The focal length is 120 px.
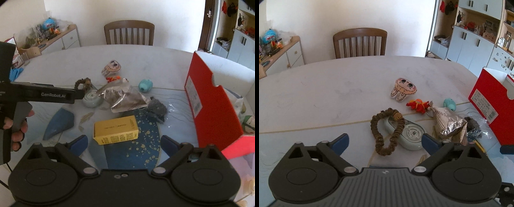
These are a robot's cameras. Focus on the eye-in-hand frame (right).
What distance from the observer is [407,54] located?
1162mm

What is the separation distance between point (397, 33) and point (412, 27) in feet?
0.550

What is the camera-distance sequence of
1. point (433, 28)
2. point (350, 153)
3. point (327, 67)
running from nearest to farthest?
point (350, 153)
point (327, 67)
point (433, 28)

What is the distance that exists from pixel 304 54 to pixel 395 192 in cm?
118.5

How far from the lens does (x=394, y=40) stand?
101.4 centimetres

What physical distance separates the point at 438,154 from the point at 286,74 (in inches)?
19.88

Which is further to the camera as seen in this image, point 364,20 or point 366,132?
point 364,20

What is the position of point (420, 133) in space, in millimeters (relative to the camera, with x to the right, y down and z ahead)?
(57, 45, 186)

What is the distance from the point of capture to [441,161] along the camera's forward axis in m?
0.068

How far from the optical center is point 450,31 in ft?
7.091

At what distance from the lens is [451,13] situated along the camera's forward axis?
1.854 metres

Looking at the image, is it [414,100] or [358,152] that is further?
[414,100]

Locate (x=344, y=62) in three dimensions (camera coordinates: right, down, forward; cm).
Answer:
(-14.3, -15.3, 37.8)

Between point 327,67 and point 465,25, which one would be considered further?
point 465,25

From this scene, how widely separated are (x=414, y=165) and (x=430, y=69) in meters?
0.338

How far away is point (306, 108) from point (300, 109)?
1.7 cm

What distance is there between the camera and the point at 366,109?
0.773 feet

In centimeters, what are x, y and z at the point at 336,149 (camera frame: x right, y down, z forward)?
(-4.7, 4.1, 10.2)

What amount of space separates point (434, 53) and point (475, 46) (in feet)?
3.985

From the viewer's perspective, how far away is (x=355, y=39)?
864 mm

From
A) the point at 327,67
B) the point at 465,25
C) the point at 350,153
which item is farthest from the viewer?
the point at 465,25

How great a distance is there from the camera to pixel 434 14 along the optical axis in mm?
1968

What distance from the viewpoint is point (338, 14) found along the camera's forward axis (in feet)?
2.286
